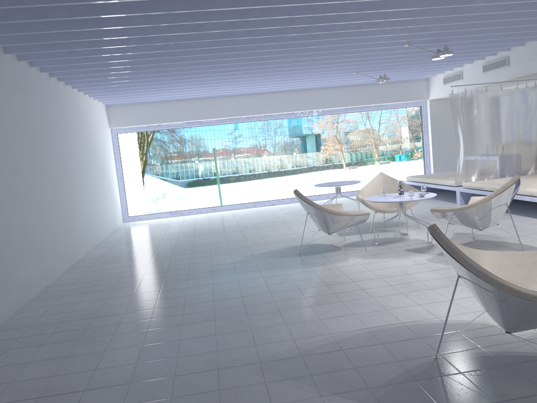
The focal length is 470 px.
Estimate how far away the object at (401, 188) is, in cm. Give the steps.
Edge pixels: (400, 180), (401, 195)
Real size ≈ 18.1 cm
Size in pixels = √((401 − 400)² + (195 − 180)²) = 15 px
Distance from the camera = focal length × real size ÷ size in pixels = 470 × 18.1 ÷ 15 = 567.1 cm
